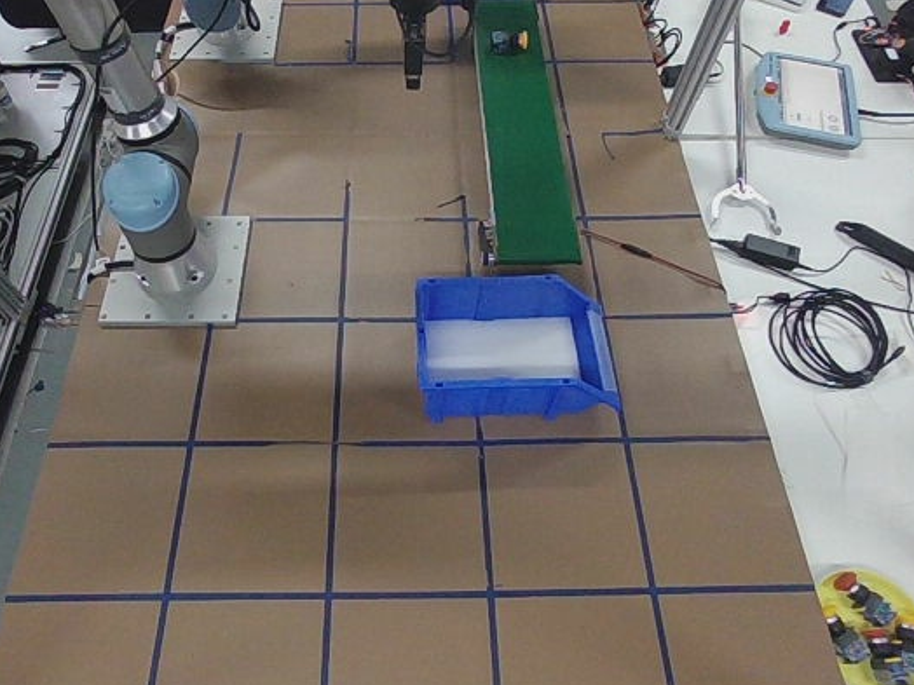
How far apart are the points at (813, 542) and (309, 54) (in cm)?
145.7
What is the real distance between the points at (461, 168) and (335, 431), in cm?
63.9
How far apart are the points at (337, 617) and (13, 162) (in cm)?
212.0
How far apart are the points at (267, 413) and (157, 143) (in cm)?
48.9
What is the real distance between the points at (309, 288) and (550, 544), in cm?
62.4
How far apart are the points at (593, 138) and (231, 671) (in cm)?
123.4
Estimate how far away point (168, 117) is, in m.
1.072
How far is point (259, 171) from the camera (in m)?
1.361
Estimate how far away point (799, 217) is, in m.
1.393
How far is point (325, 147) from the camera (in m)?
1.401
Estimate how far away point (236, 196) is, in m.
1.330
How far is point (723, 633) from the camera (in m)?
0.912
